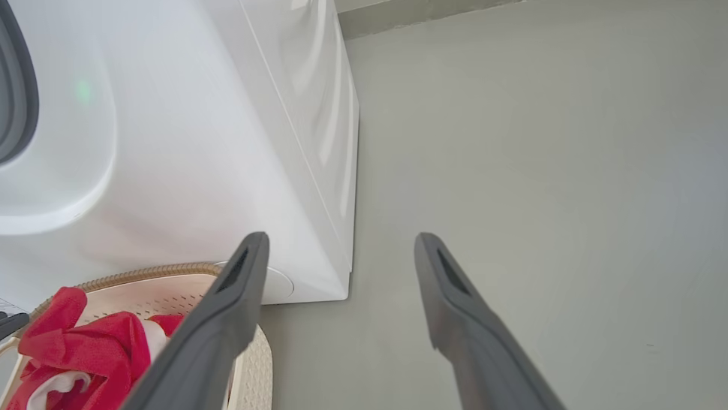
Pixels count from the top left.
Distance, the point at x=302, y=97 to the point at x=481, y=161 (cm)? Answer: 32.7 centimetres
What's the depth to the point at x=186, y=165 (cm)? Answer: 27.6 centimetres
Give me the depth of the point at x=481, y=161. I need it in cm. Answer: 57.1 centimetres
